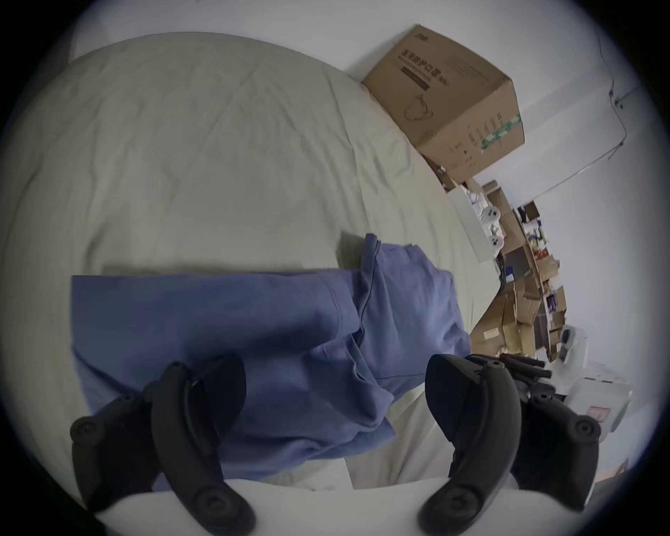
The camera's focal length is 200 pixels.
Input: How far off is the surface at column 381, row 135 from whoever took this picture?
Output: Roughly 45.6 centimeters
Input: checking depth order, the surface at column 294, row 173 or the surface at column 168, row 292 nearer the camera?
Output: The surface at column 168, row 292
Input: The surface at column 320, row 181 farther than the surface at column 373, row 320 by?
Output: Roughly 6.6 centimeters
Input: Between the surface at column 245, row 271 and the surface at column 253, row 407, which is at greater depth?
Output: The surface at column 245, row 271
